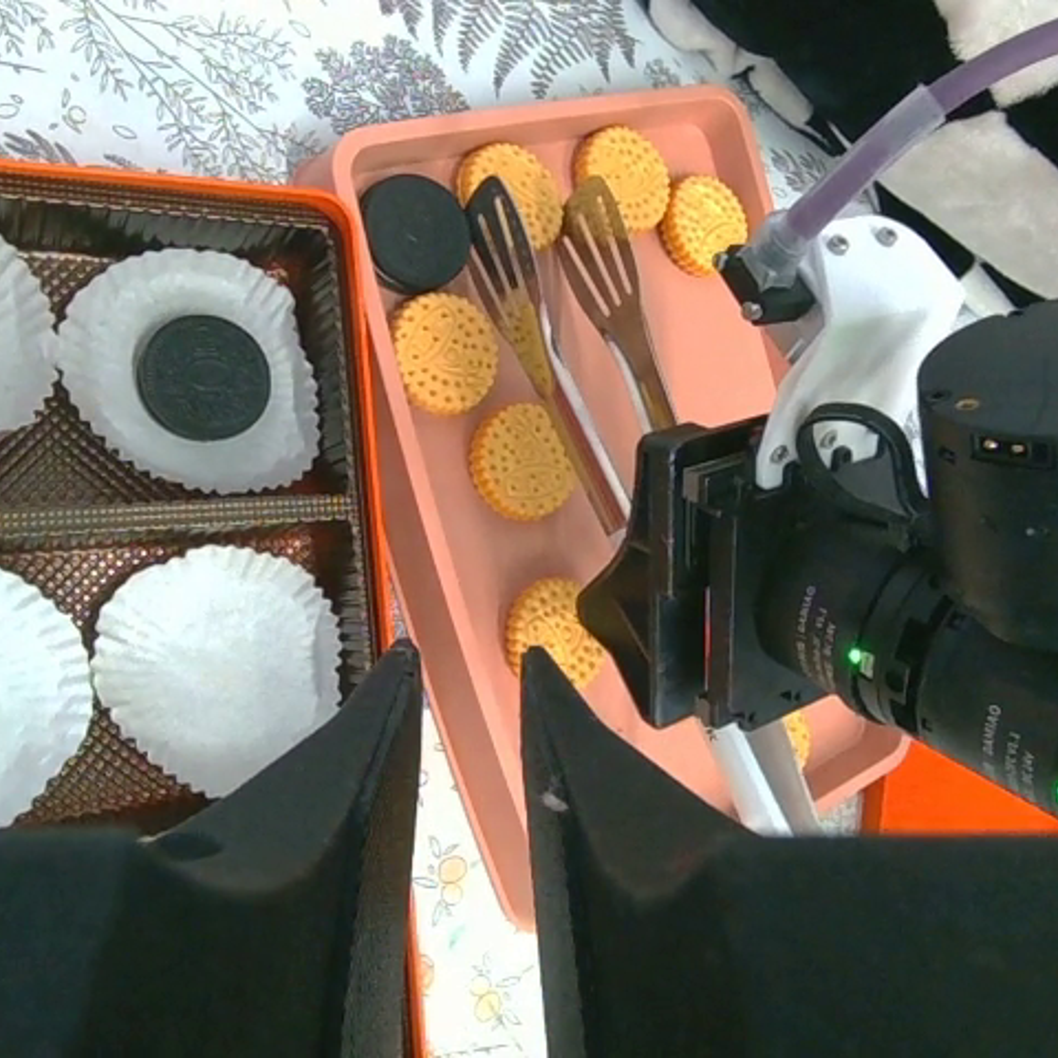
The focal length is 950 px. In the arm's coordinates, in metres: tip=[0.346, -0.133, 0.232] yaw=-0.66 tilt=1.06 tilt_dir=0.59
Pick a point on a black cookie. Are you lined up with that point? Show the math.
Black cookie: pixel (199, 364)
Spot straight below the gripper: (183, 647)
Gap right in the picture ≈ 0.001 m
Gap up in the picture ≈ 0.100 m
Picture right, in the arm's axes = (cos(yaw), sin(yaw)) = (cos(-0.66), sin(-0.66)) = (0.790, -0.613)
Picture up, in the arm's axes = (-sin(yaw), cos(yaw)) = (0.613, 0.790)
Move = gap right · picture right + gap up · picture up = 0.001 · (0.790, -0.613) + 0.100 · (0.613, 0.790) = (0.062, 0.078) m
Goal = tip + move = (0.346, -0.133) + (0.062, 0.078) = (0.408, -0.055) m
Length of the move = √(0.062² + 0.078²) = 0.100 m
Lined up (within 0.02 m)? 0.100 ≥ 0.02, so no
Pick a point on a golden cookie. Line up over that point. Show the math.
Golden cookie: pixel (439, 329)
Spot straight below the gripper: (183, 647)
Gap right in the picture ≈ 0.090 m
Gap up in the picture ≈ 0.124 m
Picture right, in the arm's axes = (cos(yaw), sin(yaw)) = (cos(-0.66), sin(-0.66)) = (0.790, -0.613)
Picture up, in the arm's axes = (-sin(yaw), cos(yaw)) = (0.613, 0.790)
Move = gap right · picture right + gap up · picture up = 0.090 · (0.790, -0.613) + 0.124 · (0.613, 0.790) = (0.147, 0.043) m
Goal = tip + move = (0.346, -0.133) + (0.147, 0.043) = (0.493, -0.090) m
Length of the move = √(0.147² + 0.043²) = 0.153 m
Lined up already (within 0.02 m)? 0.153 ≥ 0.02, so no
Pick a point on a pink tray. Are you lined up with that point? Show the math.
Pink tray: pixel (466, 556)
Spot straight below the gripper: (183, 647)
Gap right in the picture ≈ 0.109 m
Gap up in the picture ≈ 0.037 m
Picture right, in the arm's axes = (cos(yaw), sin(yaw)) = (cos(-0.66), sin(-0.66)) = (0.790, -0.613)
Picture up, in the arm's axes = (-sin(yaw), cos(yaw)) = (0.613, 0.790)
Move = gap right · picture right + gap up · picture up = 0.109 · (0.790, -0.613) + 0.037 · (0.613, 0.790) = (0.109, -0.038) m
Goal = tip + move = (0.346, -0.133) + (0.109, -0.038) = (0.455, -0.171) m
Length of the move = √(0.109² + (-0.038)²) = 0.115 m
Lined up (within 0.02 m)? 0.115 ≥ 0.02, so no
